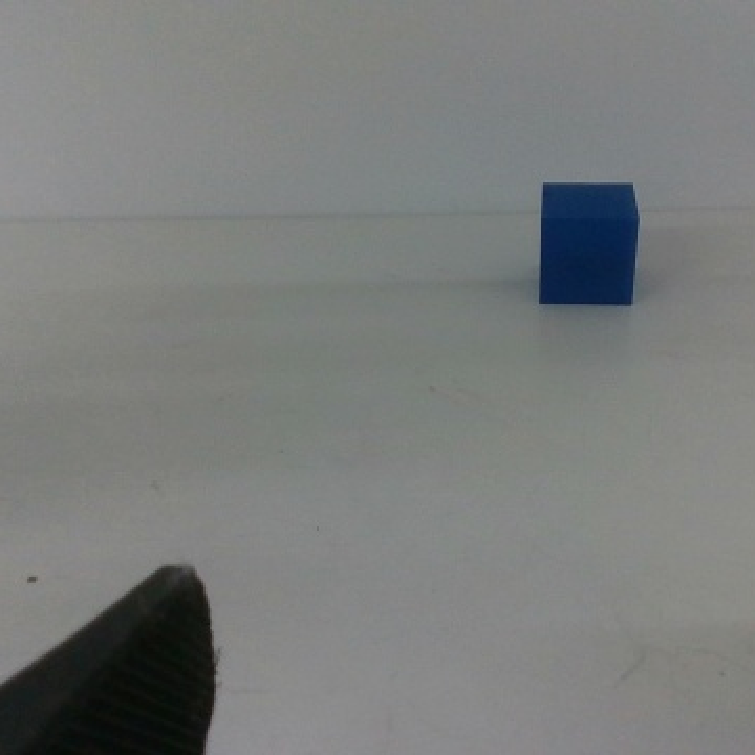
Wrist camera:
how wide would u say the blue cube is
I need it in centimeters.
Answer: Somewhere near 5 cm.
How far away from the viewer does the blue cube sit in centimeters?
Answer: The depth is 50 cm.
